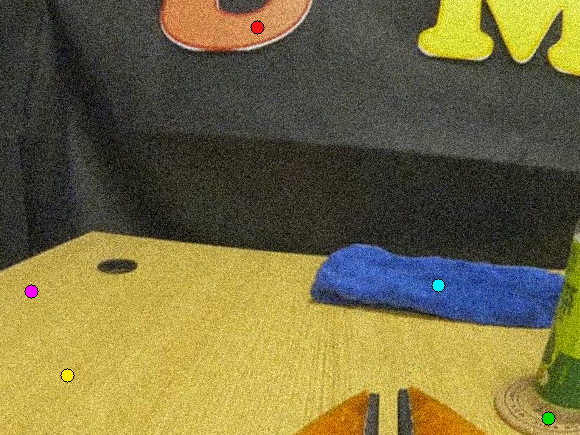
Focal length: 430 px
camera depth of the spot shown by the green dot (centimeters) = 21.4
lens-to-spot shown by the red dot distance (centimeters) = 60.5
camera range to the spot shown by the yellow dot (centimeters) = 27.0
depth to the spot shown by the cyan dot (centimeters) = 43.3
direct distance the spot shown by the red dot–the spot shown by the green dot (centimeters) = 66.6
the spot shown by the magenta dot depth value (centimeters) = 41.2
